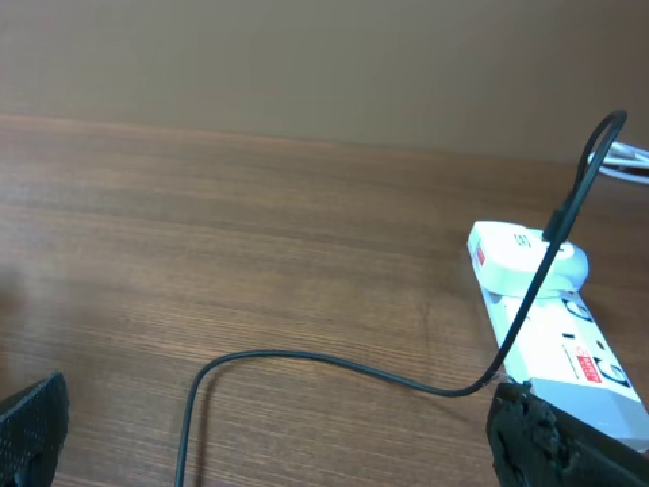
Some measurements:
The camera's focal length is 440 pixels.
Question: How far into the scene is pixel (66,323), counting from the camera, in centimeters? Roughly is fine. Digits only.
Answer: 29

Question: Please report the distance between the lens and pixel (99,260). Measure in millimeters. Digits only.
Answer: 347

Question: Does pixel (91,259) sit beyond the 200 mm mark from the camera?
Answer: yes

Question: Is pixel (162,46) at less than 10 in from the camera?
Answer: no

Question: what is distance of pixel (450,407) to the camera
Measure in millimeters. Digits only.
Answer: 270

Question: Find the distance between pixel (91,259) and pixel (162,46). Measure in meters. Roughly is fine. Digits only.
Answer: 0.32

